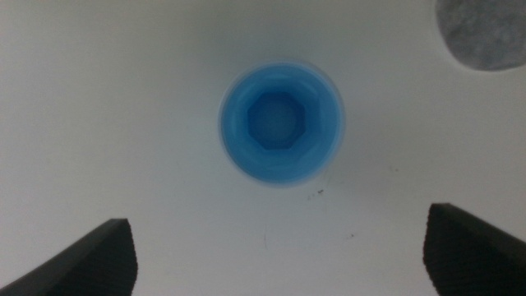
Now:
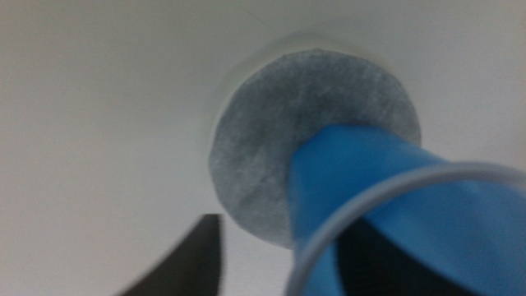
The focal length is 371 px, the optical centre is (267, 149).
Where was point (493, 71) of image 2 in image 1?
out of view
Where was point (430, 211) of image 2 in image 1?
out of view
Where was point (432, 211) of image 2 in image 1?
out of view
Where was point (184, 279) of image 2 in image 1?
on the gripper
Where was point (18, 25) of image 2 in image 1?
out of view
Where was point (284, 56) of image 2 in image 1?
out of view
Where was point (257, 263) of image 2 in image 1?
[470, 83]
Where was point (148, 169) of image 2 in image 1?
[415, 14]
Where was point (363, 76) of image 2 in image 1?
out of view
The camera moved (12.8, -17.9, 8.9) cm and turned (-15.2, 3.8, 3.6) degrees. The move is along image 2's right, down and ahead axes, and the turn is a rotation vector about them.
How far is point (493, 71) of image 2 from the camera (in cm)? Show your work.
Match in image 1: out of view, so can't triangulate
Depth ≈ 14.5 cm
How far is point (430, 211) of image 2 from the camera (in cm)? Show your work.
Match in image 1: out of view, so can't triangulate
Depth ≈ 16.7 cm
